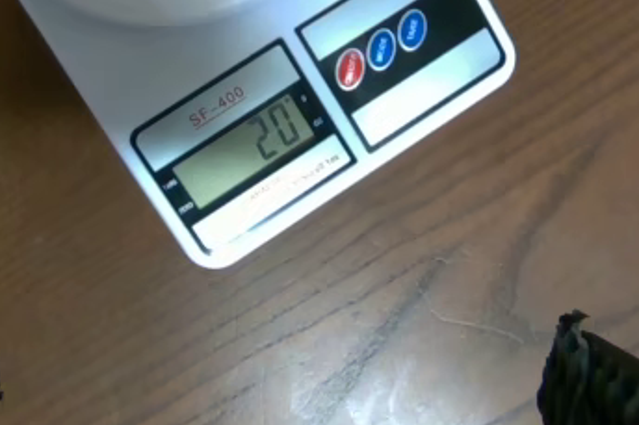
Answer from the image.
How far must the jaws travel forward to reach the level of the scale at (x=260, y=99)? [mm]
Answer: about 140 millimetres
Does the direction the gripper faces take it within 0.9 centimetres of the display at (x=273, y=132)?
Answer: no
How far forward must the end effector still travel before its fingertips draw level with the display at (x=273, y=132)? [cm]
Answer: about 13.6 centimetres
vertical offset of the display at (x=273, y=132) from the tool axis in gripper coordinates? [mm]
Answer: 21 millimetres down
